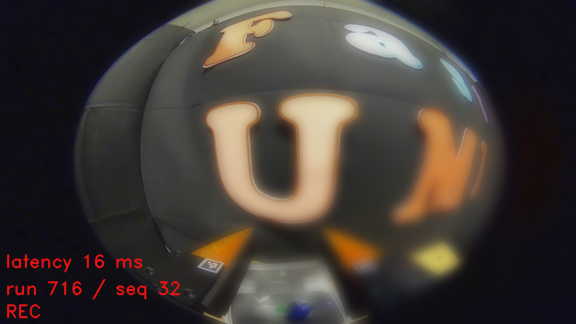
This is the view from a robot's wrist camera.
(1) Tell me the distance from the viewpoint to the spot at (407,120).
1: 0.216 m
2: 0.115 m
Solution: 1
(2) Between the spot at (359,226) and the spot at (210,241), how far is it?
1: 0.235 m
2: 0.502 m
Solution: 2
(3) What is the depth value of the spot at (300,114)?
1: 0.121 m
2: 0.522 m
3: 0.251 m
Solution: 3
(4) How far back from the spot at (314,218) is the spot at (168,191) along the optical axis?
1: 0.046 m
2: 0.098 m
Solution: 1
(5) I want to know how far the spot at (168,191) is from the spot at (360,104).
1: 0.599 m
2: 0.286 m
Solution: 1
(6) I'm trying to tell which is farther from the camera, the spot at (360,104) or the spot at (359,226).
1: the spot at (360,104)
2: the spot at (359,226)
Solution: 2
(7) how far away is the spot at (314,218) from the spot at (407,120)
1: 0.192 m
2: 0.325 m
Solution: 2
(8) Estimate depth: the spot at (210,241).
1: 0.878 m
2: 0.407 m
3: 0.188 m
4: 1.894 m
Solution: 2
